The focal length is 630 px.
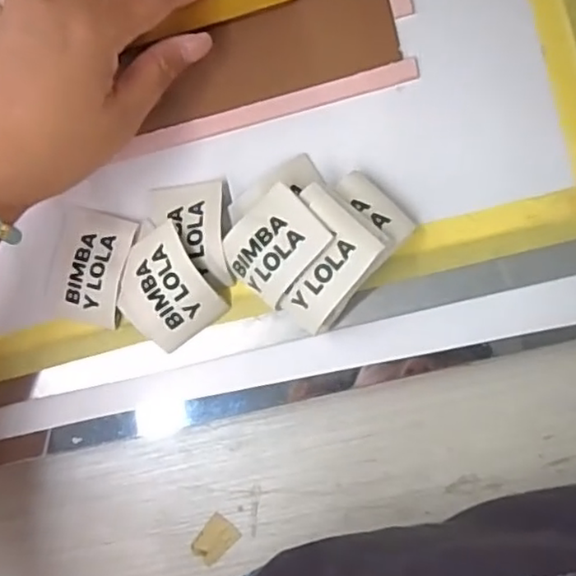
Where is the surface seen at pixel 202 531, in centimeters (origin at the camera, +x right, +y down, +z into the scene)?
(-4.5, 12.9, 34.3)

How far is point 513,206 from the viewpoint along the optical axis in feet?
0.98

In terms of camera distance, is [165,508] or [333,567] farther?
[165,508]

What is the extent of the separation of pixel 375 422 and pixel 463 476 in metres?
0.05

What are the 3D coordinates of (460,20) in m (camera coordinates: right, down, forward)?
(0.083, -0.129, 0.298)

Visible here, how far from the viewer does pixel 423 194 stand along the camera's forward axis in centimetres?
30.5

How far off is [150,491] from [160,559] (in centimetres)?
3.5

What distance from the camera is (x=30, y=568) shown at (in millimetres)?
363

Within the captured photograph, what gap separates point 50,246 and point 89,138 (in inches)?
3.14

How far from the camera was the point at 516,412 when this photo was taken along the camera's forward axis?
31.2 cm

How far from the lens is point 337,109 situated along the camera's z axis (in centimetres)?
31.4

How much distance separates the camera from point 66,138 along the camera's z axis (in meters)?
0.27

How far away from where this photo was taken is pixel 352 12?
309mm

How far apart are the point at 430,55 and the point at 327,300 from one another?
0.13 meters

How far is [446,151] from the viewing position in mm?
304

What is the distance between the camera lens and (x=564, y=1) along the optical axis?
11.45 inches

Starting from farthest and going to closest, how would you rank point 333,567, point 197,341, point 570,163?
point 197,341 → point 570,163 → point 333,567

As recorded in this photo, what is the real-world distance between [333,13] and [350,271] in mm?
133

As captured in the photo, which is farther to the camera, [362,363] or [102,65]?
[362,363]

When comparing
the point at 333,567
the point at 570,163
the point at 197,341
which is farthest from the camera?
the point at 197,341

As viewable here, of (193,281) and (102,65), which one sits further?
(193,281)

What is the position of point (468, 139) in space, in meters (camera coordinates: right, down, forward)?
(0.087, -0.072, 0.301)

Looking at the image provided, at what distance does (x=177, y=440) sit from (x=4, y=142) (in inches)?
6.87
